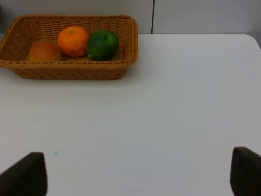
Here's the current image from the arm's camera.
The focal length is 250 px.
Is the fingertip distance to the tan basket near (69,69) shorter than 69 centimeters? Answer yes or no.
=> Yes
